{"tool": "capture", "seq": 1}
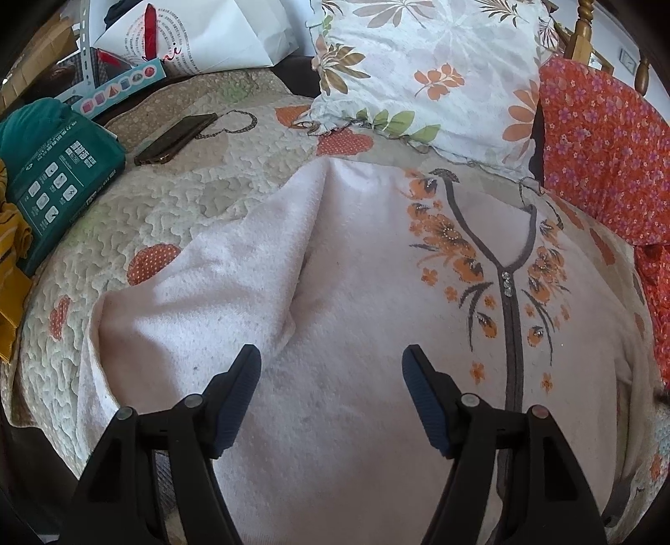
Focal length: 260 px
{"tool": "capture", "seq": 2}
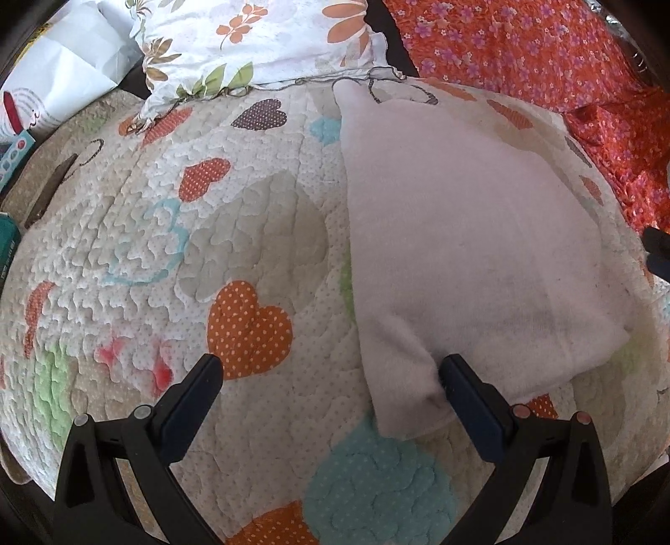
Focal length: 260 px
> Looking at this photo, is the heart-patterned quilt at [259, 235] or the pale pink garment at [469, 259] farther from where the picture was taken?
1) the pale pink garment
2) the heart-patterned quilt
2)
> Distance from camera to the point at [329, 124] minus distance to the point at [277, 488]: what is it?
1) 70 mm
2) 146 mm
2)
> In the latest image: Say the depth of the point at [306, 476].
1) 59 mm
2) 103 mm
2)
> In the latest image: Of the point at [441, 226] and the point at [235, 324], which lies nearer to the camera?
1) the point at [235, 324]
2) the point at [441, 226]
2)
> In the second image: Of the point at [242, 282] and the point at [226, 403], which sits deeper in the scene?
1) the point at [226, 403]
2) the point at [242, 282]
2)
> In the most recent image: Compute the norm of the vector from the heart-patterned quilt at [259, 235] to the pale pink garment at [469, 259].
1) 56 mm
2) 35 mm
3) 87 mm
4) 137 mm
4)
